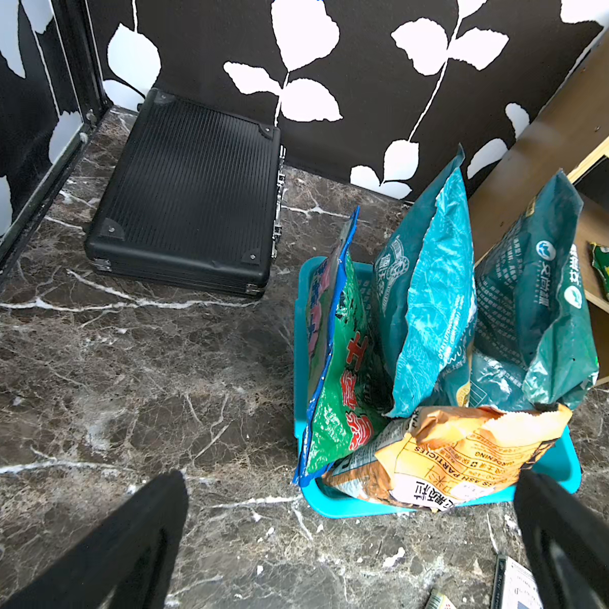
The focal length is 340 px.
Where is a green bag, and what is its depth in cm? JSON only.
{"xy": [535, 356], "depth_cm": 25.4}
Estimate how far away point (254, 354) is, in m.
0.436
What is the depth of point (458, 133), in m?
0.615
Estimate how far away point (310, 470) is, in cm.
22.9
